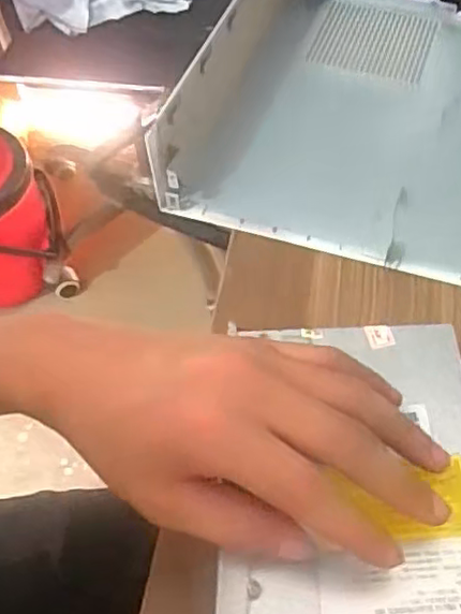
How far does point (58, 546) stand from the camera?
1.576 ft

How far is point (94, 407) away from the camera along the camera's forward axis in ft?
0.86

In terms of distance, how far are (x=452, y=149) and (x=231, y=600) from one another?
1.298 ft

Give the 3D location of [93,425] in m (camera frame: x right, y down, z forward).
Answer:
(-0.051, 0.045, 0.262)

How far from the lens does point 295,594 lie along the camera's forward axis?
0.841 feet

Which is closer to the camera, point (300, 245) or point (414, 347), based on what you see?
point (414, 347)

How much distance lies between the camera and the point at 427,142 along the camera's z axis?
1.738ft

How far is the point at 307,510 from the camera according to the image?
23.6 cm

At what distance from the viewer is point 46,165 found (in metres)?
1.44

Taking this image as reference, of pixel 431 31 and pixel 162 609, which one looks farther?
pixel 431 31

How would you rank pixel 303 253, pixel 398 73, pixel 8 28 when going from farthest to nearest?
pixel 8 28 > pixel 398 73 > pixel 303 253

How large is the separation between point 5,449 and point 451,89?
914mm

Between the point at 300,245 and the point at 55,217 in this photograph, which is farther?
the point at 55,217

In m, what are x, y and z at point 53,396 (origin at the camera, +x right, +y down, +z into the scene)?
(-0.069, 0.035, 0.273)

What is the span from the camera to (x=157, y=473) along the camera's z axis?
0.25 metres

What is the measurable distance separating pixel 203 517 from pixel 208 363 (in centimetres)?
5.7

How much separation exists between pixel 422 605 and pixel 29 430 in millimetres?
989

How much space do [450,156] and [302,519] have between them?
37.0cm

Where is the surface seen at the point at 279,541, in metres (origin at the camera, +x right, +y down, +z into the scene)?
(0.019, 0.089, 0.253)

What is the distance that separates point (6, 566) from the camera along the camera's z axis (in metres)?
0.47

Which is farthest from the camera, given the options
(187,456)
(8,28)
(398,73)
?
(8,28)

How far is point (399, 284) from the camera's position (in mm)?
443

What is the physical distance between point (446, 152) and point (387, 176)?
5.7 cm
